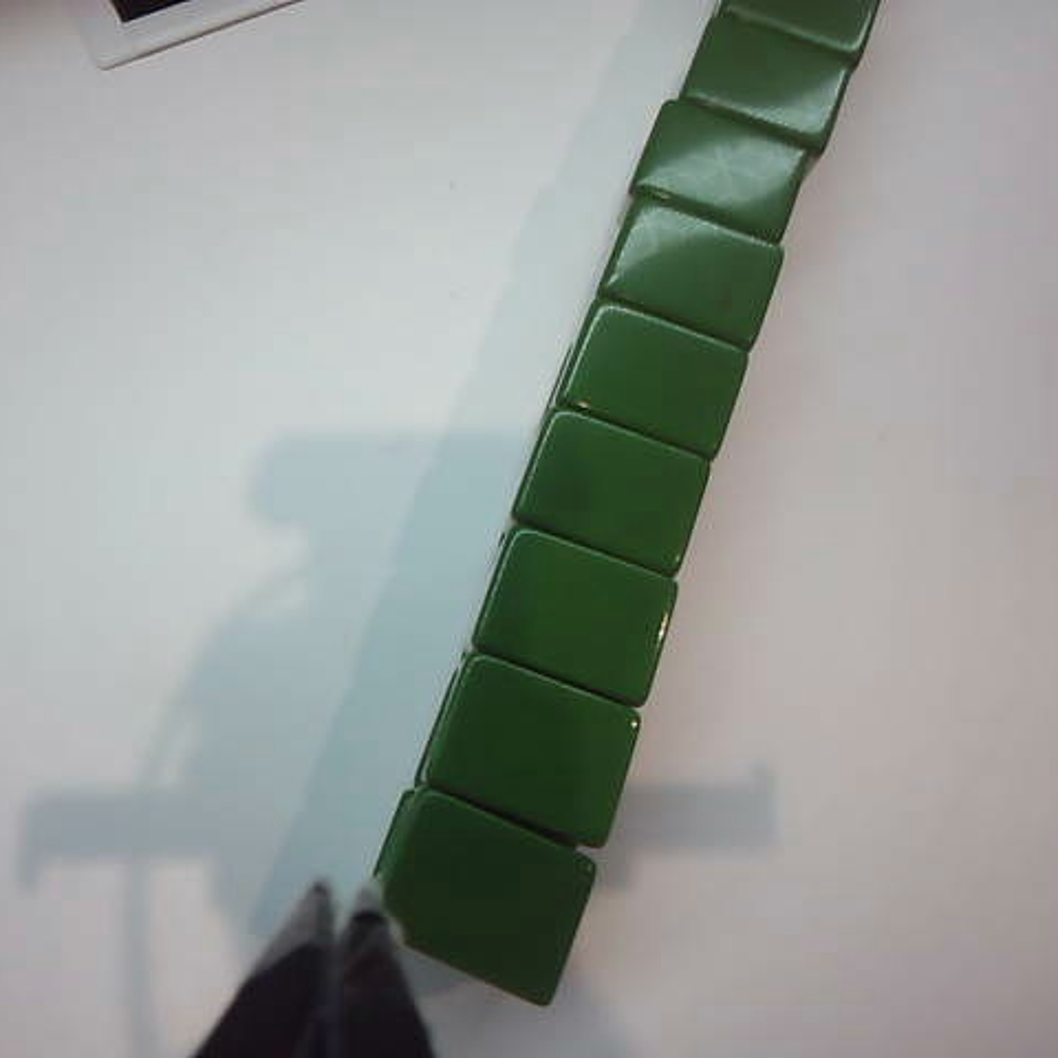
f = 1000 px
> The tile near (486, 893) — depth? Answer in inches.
8.7
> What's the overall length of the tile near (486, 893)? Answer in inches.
1.8
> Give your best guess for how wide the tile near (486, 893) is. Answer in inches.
1.2
